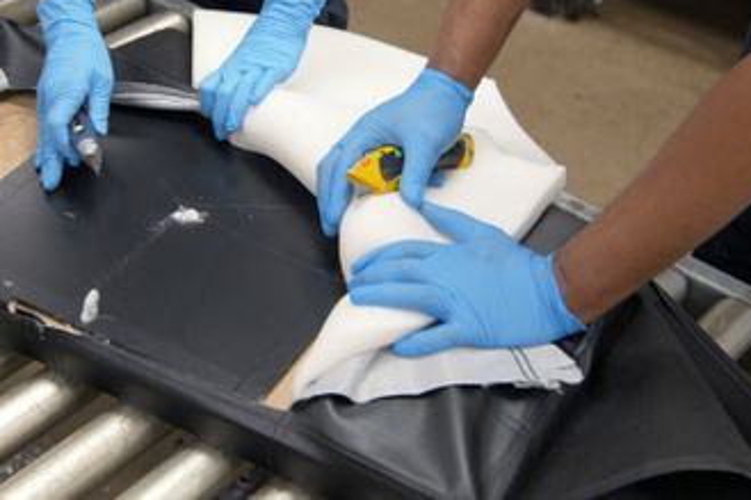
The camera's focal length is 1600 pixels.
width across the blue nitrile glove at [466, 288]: 0.4 feet
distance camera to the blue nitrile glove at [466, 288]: 4.8 feet
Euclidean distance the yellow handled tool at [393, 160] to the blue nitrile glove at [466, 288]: 0.7 feet
